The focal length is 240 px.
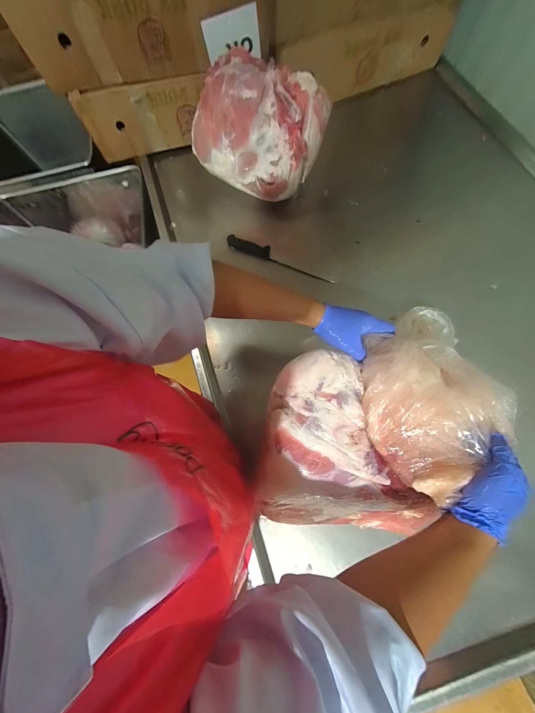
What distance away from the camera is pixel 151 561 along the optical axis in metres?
0.142

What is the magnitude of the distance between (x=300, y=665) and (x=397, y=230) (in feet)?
3.029

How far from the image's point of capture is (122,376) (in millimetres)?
217

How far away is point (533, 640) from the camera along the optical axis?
1.392 ft

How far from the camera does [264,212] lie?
2.510ft

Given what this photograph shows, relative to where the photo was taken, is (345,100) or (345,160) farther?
(345,160)

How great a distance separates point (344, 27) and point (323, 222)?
0.591 metres

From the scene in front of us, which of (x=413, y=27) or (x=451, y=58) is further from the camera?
(x=451, y=58)

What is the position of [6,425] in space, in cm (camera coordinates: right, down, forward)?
(-15.0, 4.0, 14.0)

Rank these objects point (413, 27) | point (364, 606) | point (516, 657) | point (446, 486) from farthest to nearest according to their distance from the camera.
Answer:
point (413, 27) > point (516, 657) > point (446, 486) > point (364, 606)

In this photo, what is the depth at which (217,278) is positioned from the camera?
1.192ft

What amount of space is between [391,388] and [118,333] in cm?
34.2

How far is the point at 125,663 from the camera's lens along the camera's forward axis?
14.0 centimetres

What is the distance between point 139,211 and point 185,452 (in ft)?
4.898

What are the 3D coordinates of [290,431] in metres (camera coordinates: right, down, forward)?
(0.035, 0.114, 0.371)

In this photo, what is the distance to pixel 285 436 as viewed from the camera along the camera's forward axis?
37.1cm

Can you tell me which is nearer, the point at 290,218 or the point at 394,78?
the point at 290,218

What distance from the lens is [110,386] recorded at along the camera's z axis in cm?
19.8

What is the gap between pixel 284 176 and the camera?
0.660m

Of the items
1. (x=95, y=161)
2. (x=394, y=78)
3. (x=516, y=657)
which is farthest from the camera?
(x=95, y=161)

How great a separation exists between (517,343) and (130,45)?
4.021 feet

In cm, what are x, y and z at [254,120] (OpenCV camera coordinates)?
(-3.3, -59.8, 61.4)

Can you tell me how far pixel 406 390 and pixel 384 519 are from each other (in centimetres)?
23.7
